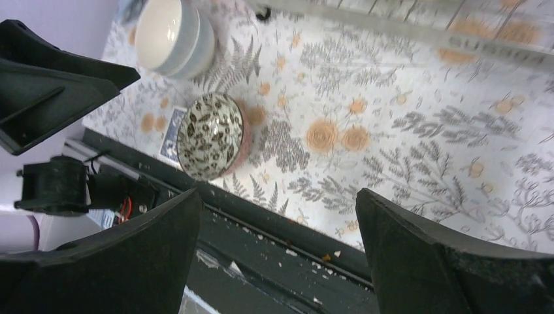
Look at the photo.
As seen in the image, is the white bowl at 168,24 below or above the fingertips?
above
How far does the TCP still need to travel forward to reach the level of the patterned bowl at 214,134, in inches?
8.5
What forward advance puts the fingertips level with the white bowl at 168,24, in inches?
12.3
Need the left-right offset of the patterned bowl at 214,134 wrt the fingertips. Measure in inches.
3.8 to the left
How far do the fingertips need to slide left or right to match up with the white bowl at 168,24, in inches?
6.1 to the left
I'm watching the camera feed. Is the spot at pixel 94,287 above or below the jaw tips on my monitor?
below
